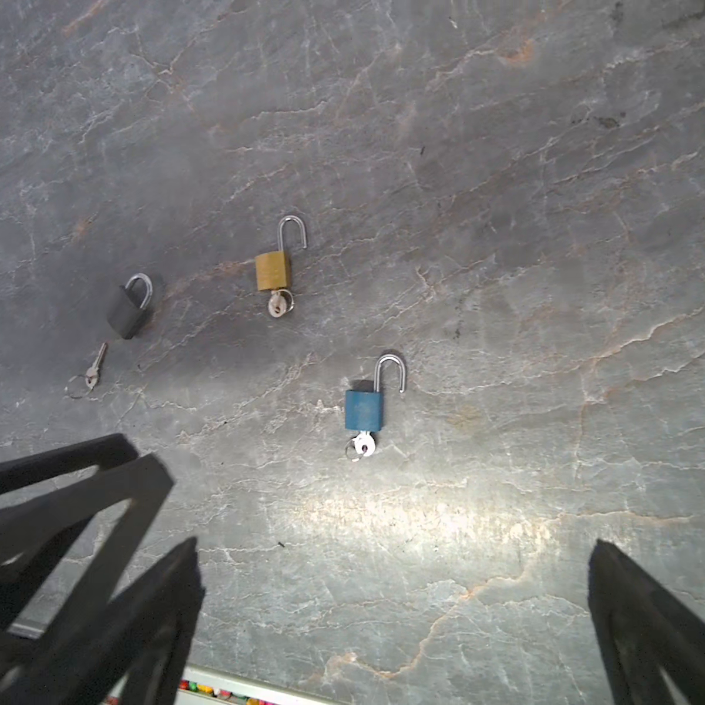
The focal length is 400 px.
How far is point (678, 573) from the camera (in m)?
0.218
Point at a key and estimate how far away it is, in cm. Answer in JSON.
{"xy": [95, 368], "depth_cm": 34.6}
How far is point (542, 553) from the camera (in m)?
0.239
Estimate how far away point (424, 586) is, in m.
0.261
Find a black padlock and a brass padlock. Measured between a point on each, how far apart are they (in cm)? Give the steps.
Black padlock: pixel (126, 312), depth ≈ 32.2 cm
Brass padlock: pixel (271, 265), depth ≈ 28.1 cm
Gap in the image plane ≈ 13.4 cm
Depth gap = 32.2 - 28.1 = 4.1 cm
Straight-line distance = √(gap in the image plane² + depth gap²) = √(13.4² + 4.1²) = 14.0 cm
